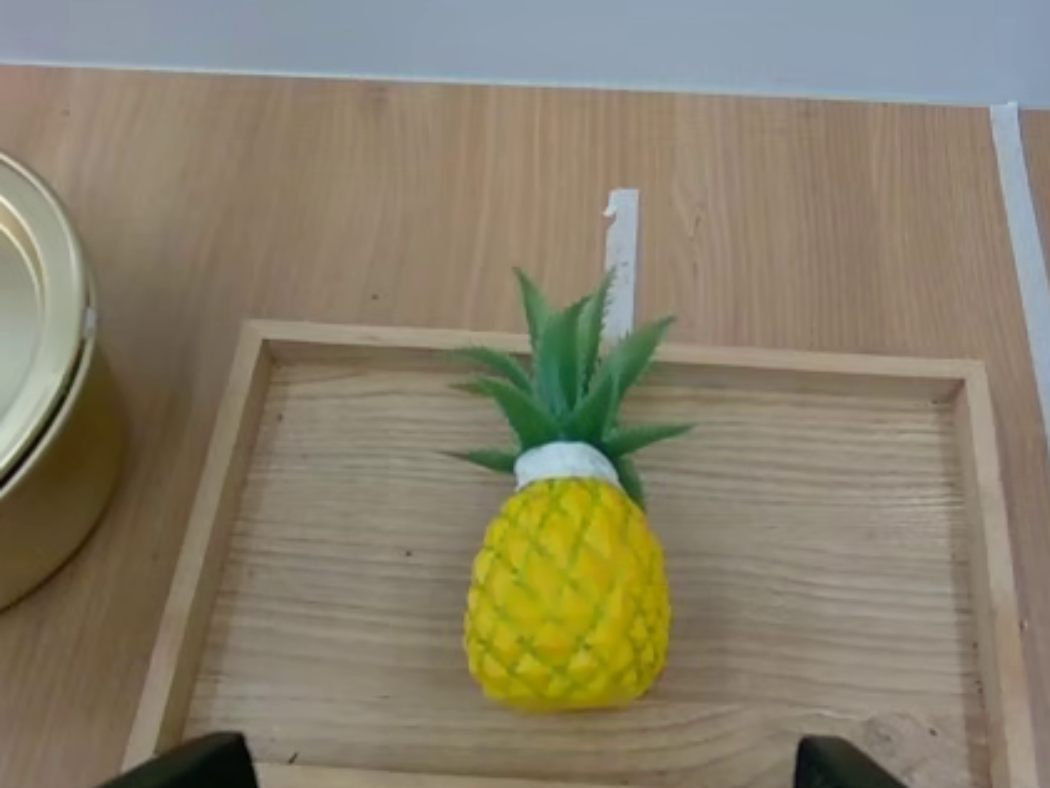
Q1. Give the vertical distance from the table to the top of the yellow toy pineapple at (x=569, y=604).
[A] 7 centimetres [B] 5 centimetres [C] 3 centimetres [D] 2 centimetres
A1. [A] 7 centimetres

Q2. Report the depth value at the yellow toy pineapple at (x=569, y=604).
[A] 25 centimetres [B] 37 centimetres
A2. [A] 25 centimetres

